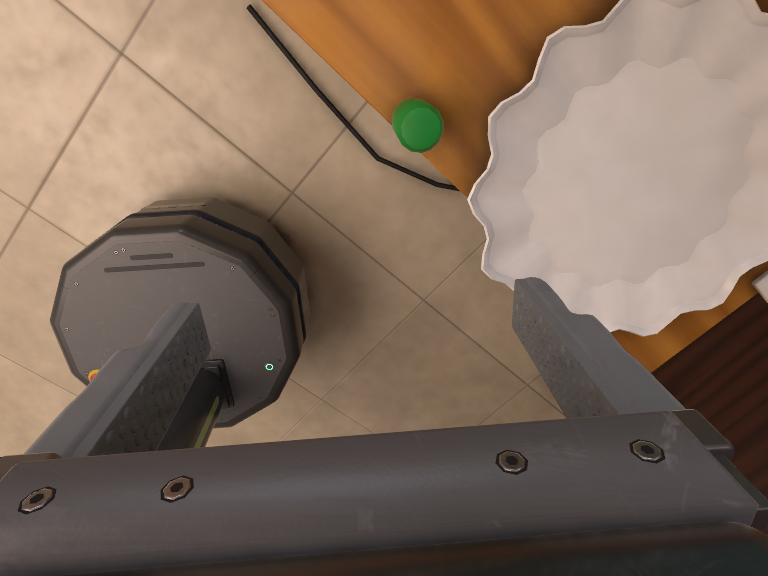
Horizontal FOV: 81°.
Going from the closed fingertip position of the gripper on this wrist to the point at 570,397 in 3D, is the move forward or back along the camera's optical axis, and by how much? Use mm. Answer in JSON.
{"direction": "back", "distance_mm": 46}

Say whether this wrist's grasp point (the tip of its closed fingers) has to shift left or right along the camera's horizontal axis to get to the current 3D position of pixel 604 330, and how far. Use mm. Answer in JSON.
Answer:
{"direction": "right", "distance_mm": 69}

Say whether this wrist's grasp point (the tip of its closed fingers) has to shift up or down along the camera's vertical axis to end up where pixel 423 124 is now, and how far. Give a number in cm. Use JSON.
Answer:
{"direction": "up", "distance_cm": 11.5}

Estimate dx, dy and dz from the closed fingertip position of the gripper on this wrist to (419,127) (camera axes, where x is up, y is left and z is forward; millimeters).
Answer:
(114, -32, 129)

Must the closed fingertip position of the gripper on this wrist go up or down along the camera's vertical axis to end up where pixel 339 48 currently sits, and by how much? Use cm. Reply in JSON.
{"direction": "up", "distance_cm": 18.0}

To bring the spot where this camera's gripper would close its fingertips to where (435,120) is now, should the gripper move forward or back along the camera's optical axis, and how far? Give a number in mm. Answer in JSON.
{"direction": "forward", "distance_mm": 128}

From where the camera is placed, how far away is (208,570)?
0.183ft

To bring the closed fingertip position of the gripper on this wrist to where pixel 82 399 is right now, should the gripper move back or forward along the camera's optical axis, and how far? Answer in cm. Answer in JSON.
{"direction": "back", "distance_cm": 5.3}

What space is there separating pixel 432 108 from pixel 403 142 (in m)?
0.028

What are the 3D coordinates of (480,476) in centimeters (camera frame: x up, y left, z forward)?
(-2.8, -1.4, 6.6)

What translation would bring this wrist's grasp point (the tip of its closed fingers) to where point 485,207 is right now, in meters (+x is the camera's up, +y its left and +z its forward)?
(0.074, -0.089, 0.195)

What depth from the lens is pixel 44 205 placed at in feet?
3.566

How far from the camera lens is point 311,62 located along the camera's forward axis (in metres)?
0.981

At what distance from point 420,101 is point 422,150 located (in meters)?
0.033

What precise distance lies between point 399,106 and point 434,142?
50mm

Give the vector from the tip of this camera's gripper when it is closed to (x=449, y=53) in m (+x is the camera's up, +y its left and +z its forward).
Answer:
(0.179, -0.056, 0.161)

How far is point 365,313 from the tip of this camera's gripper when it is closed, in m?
1.095

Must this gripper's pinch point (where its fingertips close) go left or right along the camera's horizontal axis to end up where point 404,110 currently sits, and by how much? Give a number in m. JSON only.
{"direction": "right", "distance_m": 0.022}

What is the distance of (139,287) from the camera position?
2.984ft

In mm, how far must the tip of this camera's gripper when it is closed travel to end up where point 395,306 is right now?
1089
